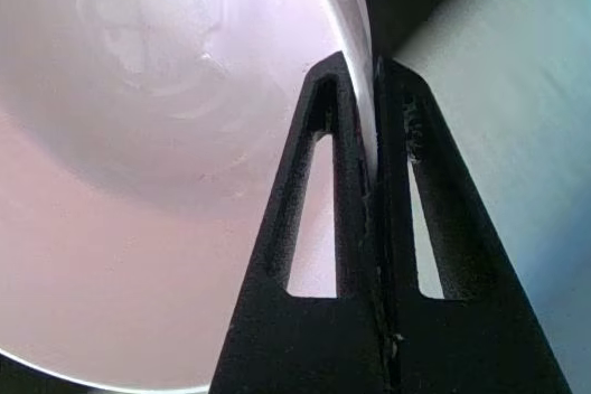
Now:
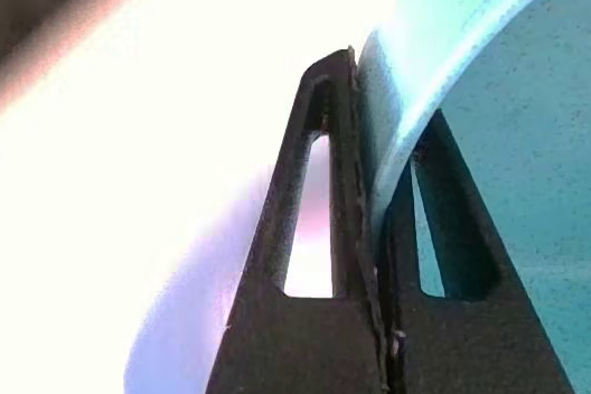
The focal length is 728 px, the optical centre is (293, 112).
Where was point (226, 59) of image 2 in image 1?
[554, 26]
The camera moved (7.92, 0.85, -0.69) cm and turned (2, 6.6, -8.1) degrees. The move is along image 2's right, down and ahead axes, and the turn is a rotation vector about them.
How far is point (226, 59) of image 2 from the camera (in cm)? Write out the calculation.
Same point in image 1: (554, 26)
Lens distortion: small
Corrected for the turn = (554, 26) rotated by (-2, -6.6, 8.1) degrees = (470, 85)
Disparity in x = 470 - 226 = 244 px
Pixels from centre = 470 - 293 = 177 px
Depth = (focal length * move right - pixels from centre * move ahead) / disparity = (728 * 7.92 - 177 * (-0.69)) / 244 = (5765.76 - (-122.13)) / 244 = 5887.89 / 244 = 24.1 cm
